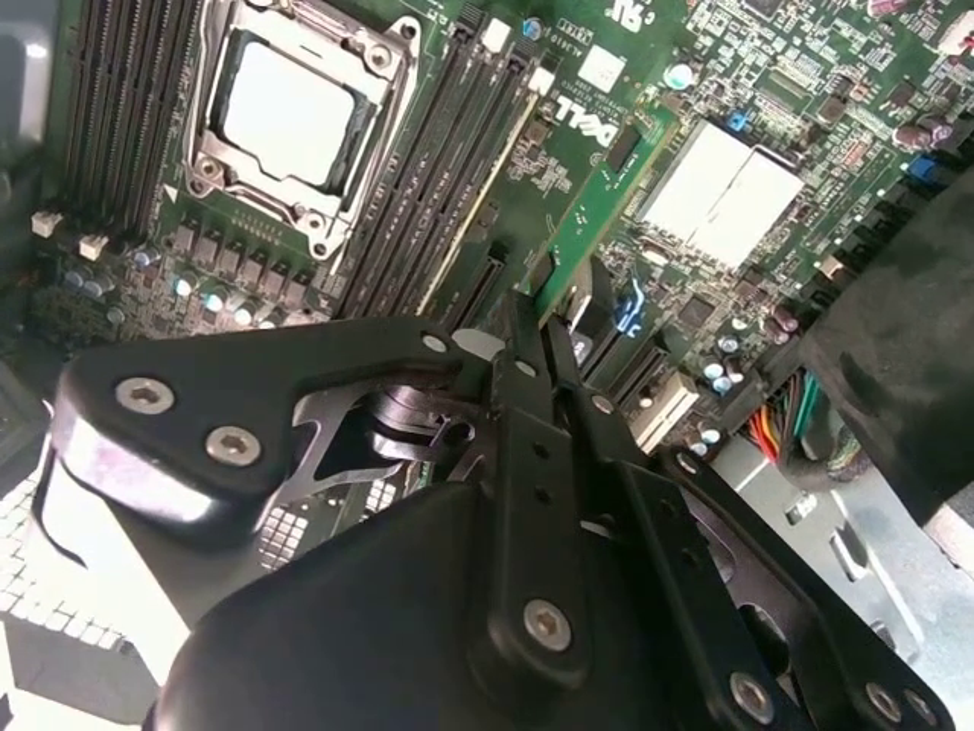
the silver heat sink_width - 5 centimetres
direct distance the silver heat sink at (716,183)–the motherboard at (792,76) - 4 centimetres
the silver heat sink depth (from camera) - 22 centimetres
